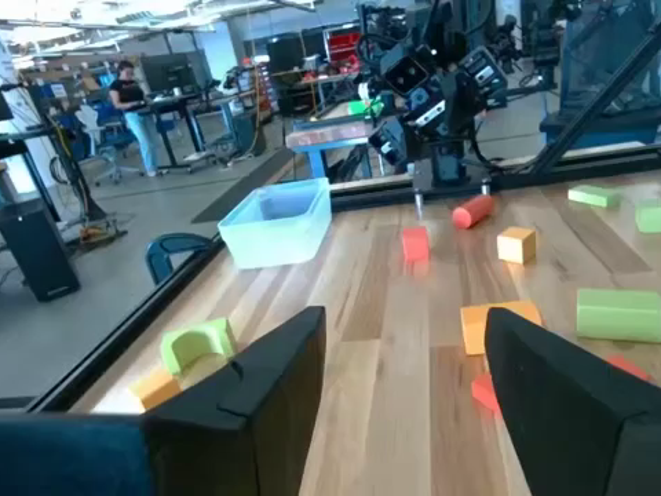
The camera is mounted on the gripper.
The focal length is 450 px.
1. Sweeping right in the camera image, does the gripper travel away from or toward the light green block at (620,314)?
Toward.
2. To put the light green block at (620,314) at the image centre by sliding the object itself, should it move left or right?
Left.
